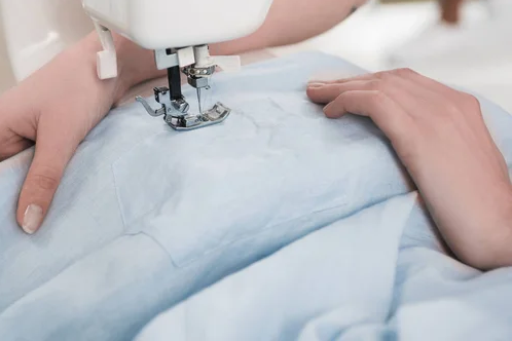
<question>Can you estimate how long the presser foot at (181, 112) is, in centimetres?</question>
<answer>4.6 centimetres</answer>
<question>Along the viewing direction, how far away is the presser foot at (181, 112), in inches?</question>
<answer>16.9 inches</answer>
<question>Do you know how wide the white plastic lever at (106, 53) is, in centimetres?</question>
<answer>0.9 centimetres</answer>
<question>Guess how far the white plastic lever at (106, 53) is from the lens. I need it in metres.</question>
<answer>0.429 metres</answer>
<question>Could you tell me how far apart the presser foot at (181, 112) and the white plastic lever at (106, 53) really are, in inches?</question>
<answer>1.9 inches</answer>
